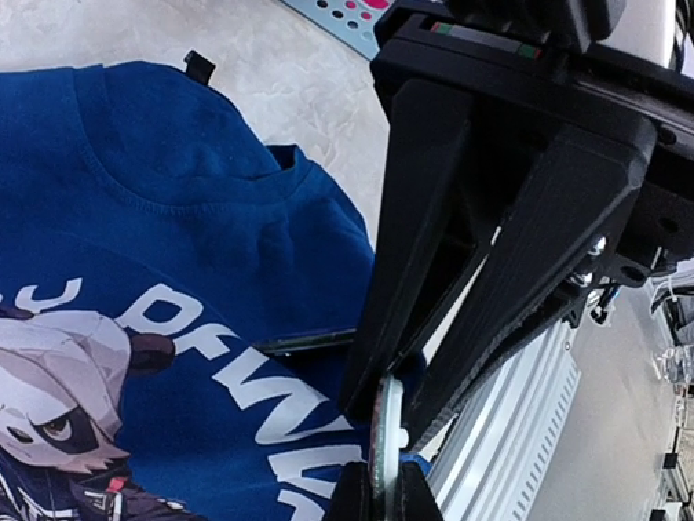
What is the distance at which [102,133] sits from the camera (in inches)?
7.94

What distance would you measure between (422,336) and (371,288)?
30mm

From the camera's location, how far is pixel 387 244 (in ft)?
0.336

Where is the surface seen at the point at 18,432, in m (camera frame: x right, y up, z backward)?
(-0.113, -0.060, -0.132)

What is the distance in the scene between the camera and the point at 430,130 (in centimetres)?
10.0

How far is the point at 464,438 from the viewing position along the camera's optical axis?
362mm

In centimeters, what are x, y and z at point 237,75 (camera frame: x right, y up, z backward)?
(-7.2, 11.9, -29.1)

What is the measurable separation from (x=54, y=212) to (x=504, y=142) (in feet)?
0.625

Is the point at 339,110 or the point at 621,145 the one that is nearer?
the point at 621,145

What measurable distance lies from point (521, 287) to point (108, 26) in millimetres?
272

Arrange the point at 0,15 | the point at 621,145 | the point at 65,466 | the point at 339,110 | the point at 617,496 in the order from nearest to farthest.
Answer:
the point at 621,145 < the point at 65,466 < the point at 0,15 < the point at 339,110 < the point at 617,496

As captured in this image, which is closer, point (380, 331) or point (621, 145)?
point (621, 145)

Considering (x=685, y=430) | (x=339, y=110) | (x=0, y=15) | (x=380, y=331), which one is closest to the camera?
(x=380, y=331)

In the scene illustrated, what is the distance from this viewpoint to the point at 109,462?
0.453 ft

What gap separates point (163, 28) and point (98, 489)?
0.839ft

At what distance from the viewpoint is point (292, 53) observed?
0.322 meters

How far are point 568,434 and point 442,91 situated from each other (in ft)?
1.566

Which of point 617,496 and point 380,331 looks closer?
point 380,331

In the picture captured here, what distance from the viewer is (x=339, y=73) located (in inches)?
13.64

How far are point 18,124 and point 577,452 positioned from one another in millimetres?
571

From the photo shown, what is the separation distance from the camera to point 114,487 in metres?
0.137

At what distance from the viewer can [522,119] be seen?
0.095m

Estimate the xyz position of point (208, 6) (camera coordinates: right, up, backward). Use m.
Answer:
(-0.095, 0.169, -0.283)
